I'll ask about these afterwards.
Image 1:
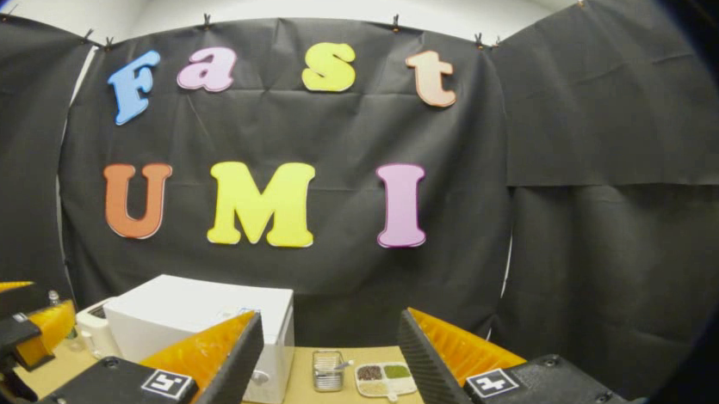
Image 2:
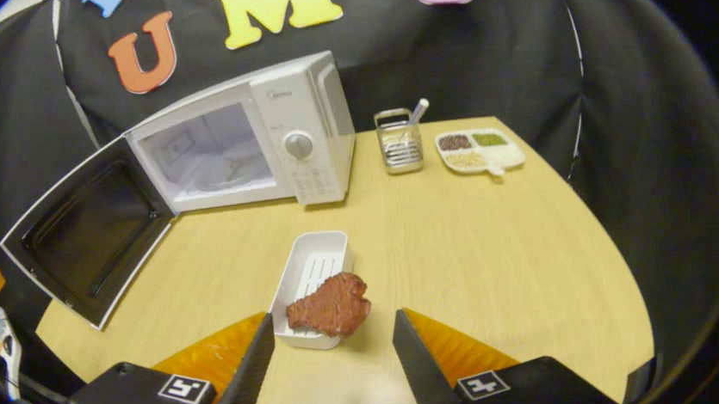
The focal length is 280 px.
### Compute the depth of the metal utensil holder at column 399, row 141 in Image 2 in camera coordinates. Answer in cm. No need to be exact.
53 cm

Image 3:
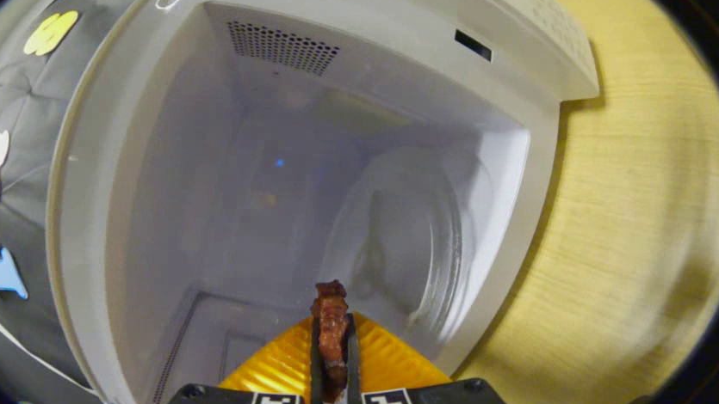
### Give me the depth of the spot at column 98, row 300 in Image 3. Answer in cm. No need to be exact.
6 cm

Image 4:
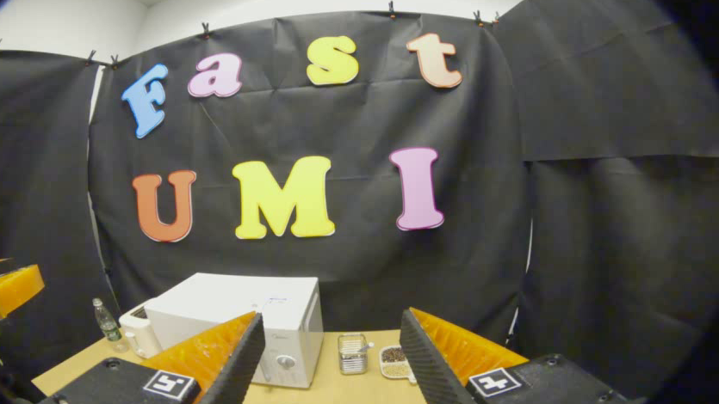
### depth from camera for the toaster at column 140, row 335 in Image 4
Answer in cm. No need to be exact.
49 cm

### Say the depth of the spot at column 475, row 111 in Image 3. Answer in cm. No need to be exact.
14 cm

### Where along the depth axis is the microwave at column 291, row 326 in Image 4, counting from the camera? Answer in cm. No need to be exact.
49 cm

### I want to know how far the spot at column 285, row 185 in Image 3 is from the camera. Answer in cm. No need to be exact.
40 cm

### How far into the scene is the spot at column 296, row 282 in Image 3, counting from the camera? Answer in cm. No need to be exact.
43 cm

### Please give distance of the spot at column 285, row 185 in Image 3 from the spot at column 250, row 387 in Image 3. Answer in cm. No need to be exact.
36 cm

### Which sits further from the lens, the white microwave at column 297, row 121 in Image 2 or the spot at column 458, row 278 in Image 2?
The white microwave at column 297, row 121 in Image 2

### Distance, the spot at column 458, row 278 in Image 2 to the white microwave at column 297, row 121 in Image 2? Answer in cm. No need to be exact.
30 cm

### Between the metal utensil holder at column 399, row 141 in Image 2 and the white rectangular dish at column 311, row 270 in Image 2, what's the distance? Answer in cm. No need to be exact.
34 cm

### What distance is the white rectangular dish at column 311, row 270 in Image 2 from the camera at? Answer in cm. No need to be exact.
33 cm

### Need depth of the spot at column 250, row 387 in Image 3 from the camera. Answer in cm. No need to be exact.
7 cm

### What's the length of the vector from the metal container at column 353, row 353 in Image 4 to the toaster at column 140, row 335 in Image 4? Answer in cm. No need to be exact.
60 cm

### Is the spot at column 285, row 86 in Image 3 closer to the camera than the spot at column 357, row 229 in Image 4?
Yep

